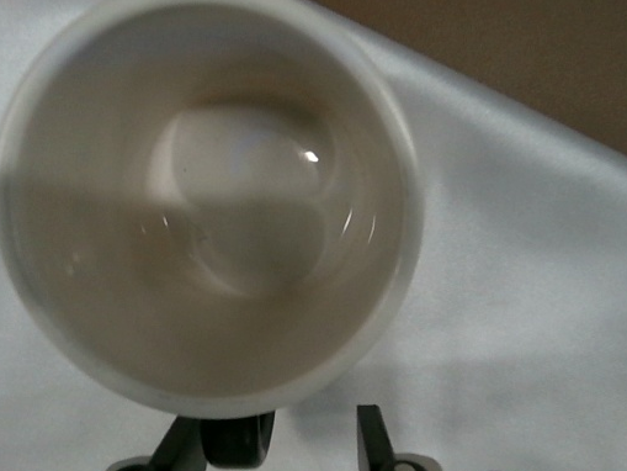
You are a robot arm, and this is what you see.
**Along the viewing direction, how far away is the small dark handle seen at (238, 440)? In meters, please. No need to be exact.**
I'd say 0.14 meters.

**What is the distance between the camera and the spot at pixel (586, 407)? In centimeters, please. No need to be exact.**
Depth: 19 centimeters.

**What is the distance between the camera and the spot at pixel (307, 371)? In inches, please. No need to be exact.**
It's 5 inches away.

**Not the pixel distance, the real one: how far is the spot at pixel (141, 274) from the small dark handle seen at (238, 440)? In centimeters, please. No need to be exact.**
Looks like 6 centimeters.

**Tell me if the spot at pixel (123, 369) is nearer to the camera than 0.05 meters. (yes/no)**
no

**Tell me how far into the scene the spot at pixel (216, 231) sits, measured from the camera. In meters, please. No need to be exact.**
Somewhere near 0.19 meters.

